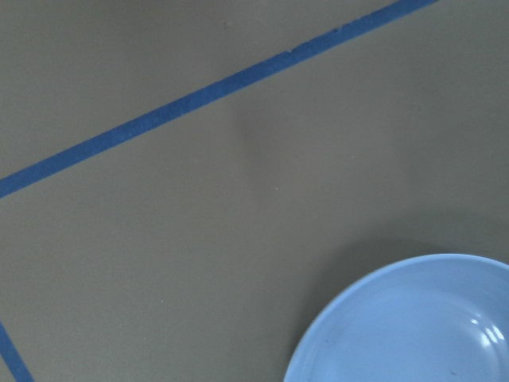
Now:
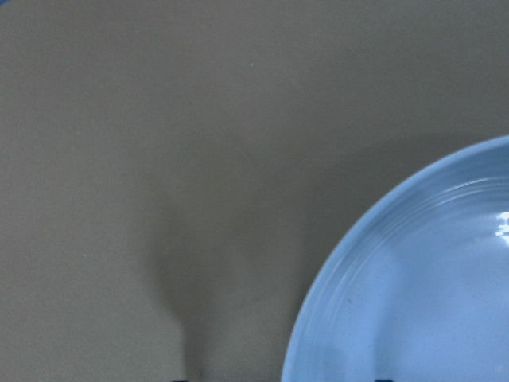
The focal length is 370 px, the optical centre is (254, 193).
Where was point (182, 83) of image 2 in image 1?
[232, 198]
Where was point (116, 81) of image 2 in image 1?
[190, 194]
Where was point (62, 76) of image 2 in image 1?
[157, 190]
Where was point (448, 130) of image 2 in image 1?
[399, 236]
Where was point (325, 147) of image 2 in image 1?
[319, 242]
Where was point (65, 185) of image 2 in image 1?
[153, 257]
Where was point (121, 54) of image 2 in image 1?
[195, 178]
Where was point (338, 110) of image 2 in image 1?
[329, 220]
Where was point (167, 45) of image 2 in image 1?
[224, 174]
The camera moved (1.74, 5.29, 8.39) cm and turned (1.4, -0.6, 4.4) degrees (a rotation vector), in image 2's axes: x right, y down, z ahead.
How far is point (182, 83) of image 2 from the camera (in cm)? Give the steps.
Same point in image 1: (232, 198)
Lens distortion: small
Corrected for the turn = (232, 198) rotated by (-1.4, 0.6, -4.4) degrees = (237, 209)
Shift in y = 209 - 83 = 126 px
Pixels from centre = 209 - 193 = 16 px
Depth = (focal length * move down - pixels from centre * move ahead) / shift = (370 * 5.29 - 16 * 8.39) / 126 = (1957.3 - 134.24) / 126 = 1823.06 / 126 = 14.5 cm
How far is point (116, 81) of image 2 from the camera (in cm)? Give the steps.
Same point in image 1: (190, 194)
Lens distortion: small
Corrected for the turn = (190, 194) rotated by (-1.4, 0.6, -4.4) degrees = (195, 208)
Shift in y = 208 - 81 = 127 px
Pixels from centre = 208 - 193 = 15 px
Depth = (focal length * move down - pixels from centre * move ahead) / shift = (370 * 5.29 - 15 * 8.39) / 127 = (1957.3 - 125.85) / 127 = 1831.45 / 127 = 14.4 cm
